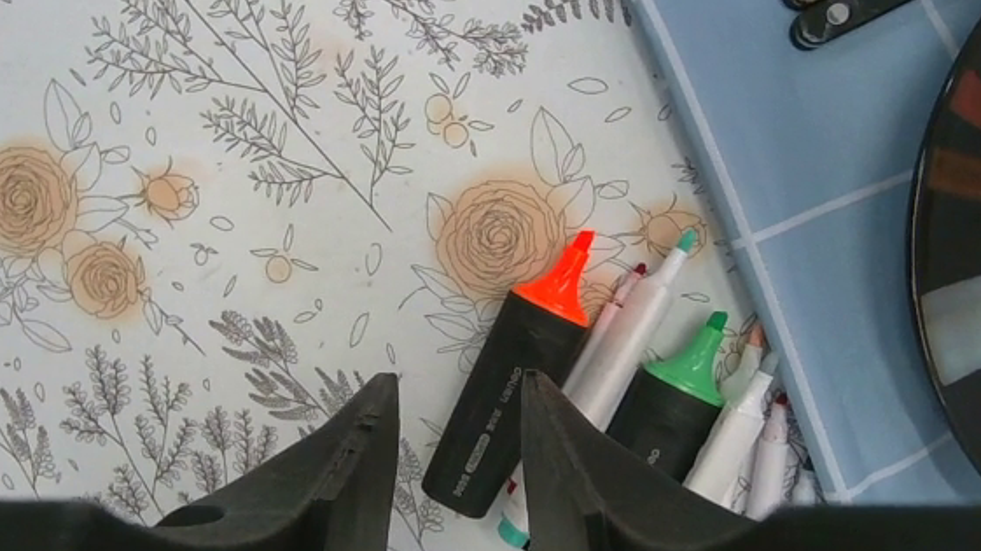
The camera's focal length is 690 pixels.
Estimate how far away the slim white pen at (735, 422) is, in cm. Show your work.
Physical span ≈ 1.4 cm
Endpoints: (719, 414), (758, 434)
Span in pixels = √((758 − 719)² + (434 − 414)²) = 44 px
Depth = focal length × physical span ÷ span in pixels = 690 × 1.4 ÷ 44 = 22.0 cm
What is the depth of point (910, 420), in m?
0.21
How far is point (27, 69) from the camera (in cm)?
24.1
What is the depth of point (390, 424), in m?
0.13
